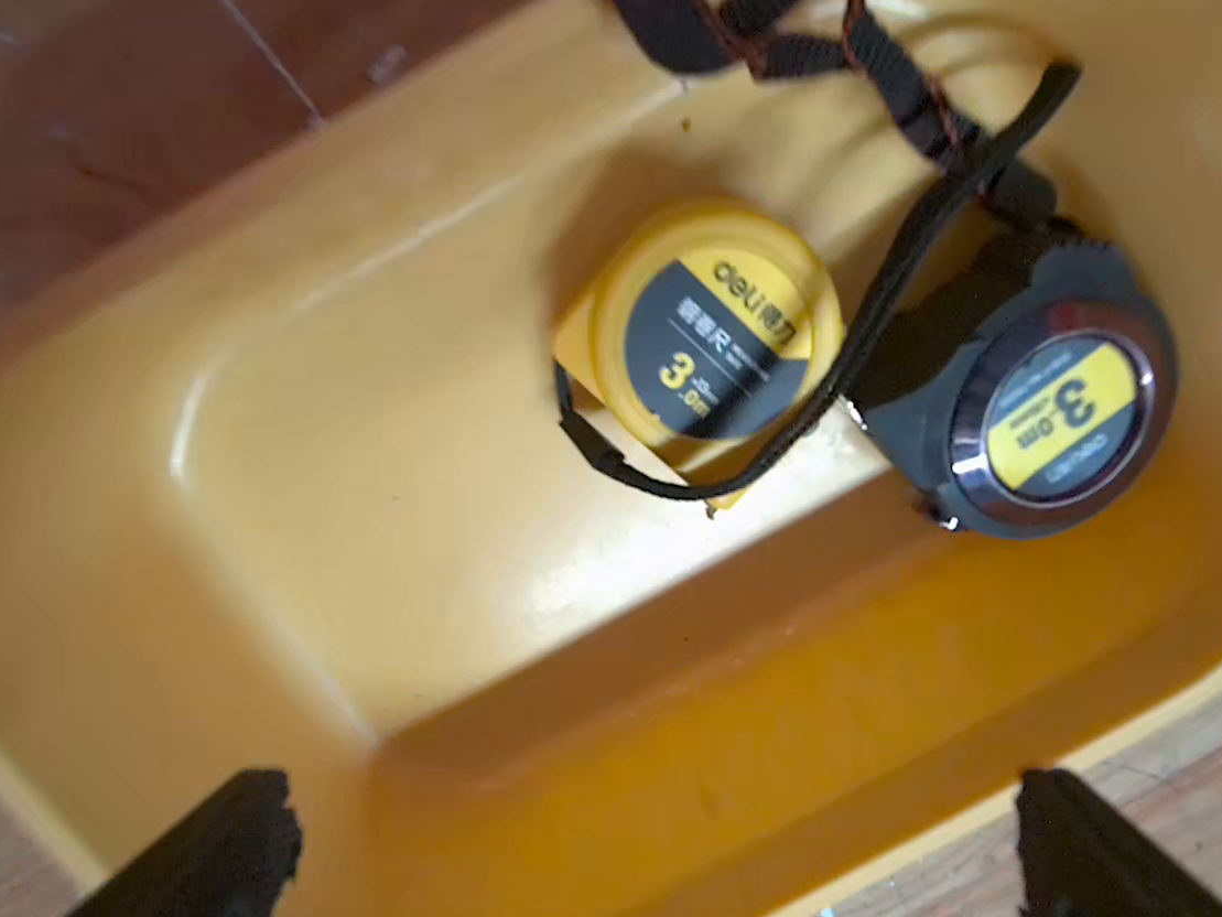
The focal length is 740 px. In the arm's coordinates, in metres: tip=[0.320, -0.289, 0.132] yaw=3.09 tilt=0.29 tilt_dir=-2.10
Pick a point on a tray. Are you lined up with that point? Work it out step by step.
Tray: pixel (374, 570)
Spot straight below the gripper: (582, 502)
Error right in the image ≈ -0.055 m
Error up in the image ≈ -0.016 m
Image right, in the arm's axes = (cos(yaw), sin(yaw)) = (cos(3.09), sin(3.09)) = (-0.999, 0.052)
Image up, in the arm's axes = (-sin(yaw), cos(yaw)) = (-0.052, -0.999)
Move = error right × image right + error up × image up = -0.055 × (-0.999, 0.052) + (-0.016) × (-0.052, -0.999) = (0.056, 0.013) m
New position = tip + move = (0.320, -0.289) + (0.056, 0.013) = (0.376, -0.276) m
Distance to move = √(0.056² + 0.013²) = 0.057 m
Lined up (within 0.02 m)? 0.057 ≥ 0.02, so no
